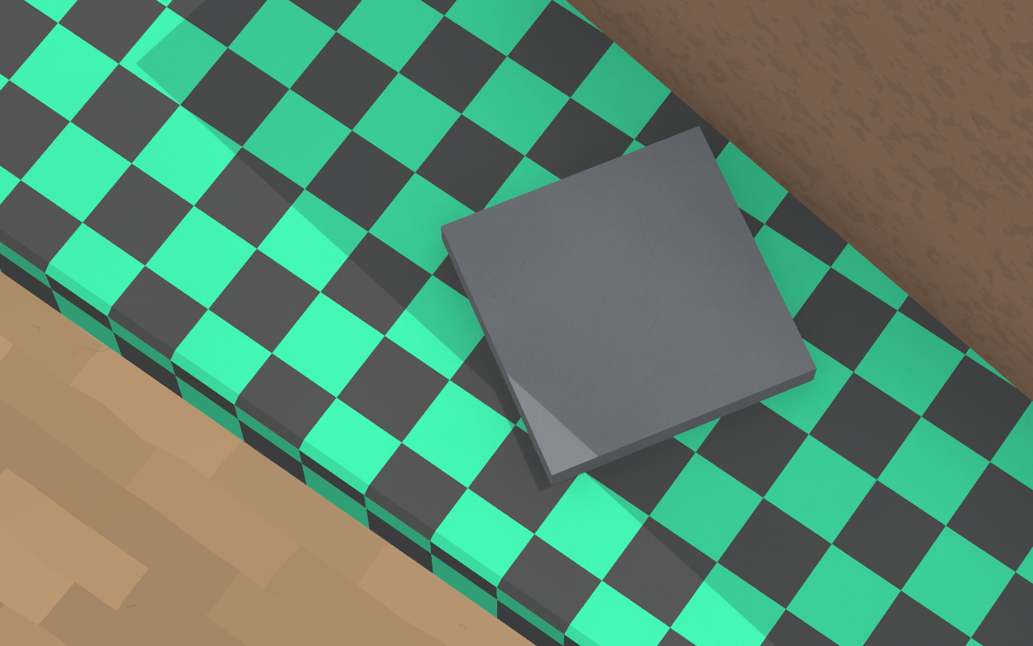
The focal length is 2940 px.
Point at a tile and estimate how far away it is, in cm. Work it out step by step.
Position in the image: (627, 304)
Endpoints: (494, 356), (758, 249)
Size in the image = √((758 - 494)² + (356 - 249)²) = 285 px
Physical size ≈ 6.3 cm
Depth = focal length · physical size / size in the image = 2940 · 6.3 / 285 = 65.0 cm
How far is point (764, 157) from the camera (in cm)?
65.3
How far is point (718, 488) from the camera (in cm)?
63.3
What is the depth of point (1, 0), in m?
0.674
